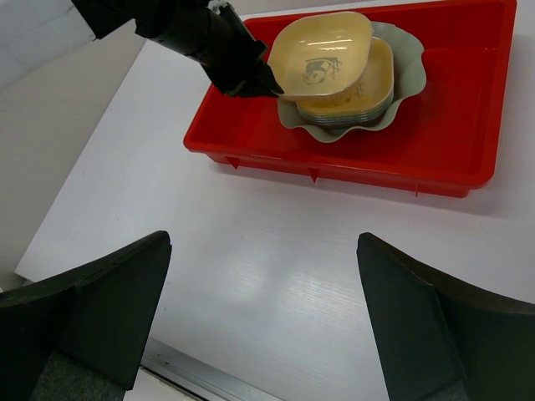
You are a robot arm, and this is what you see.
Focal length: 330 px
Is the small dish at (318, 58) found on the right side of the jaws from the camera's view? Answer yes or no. yes
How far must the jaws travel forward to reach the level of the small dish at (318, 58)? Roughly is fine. about 390 millimetres
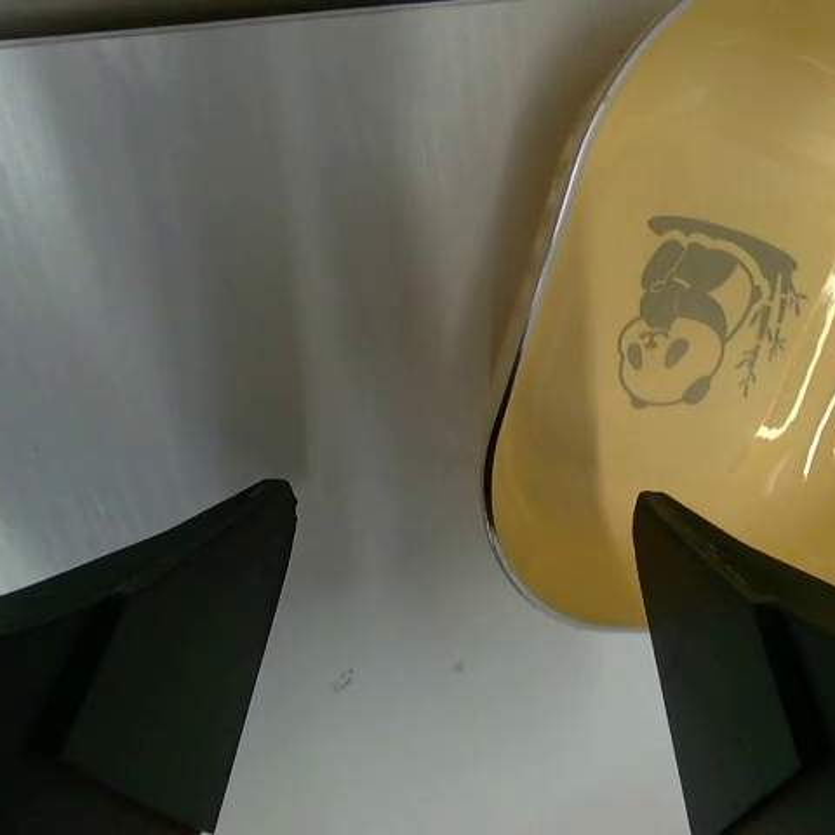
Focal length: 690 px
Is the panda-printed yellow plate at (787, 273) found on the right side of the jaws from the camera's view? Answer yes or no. yes
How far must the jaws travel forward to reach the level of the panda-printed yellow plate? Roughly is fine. about 62 millimetres
